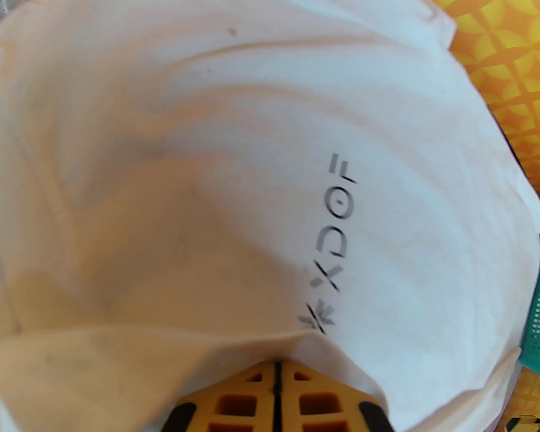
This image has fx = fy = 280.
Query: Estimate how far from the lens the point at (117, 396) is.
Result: 7 cm
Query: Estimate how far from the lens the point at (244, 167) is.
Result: 10 cm
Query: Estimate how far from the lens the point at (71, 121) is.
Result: 7 cm
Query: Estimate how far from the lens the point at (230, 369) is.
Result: 9 cm
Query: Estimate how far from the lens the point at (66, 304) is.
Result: 7 cm
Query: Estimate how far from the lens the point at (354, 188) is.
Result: 12 cm
